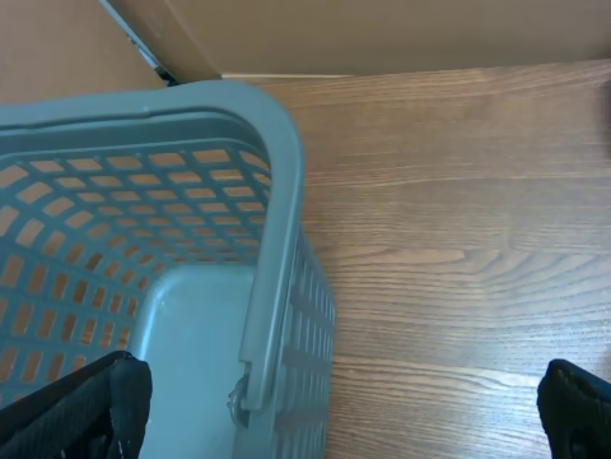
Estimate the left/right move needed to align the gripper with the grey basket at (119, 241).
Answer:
left 22.5 cm
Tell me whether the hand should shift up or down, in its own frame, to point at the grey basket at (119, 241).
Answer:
down
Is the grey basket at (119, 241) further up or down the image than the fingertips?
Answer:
up
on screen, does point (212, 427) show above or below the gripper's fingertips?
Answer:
below
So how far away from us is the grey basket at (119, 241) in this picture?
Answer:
42.0 cm
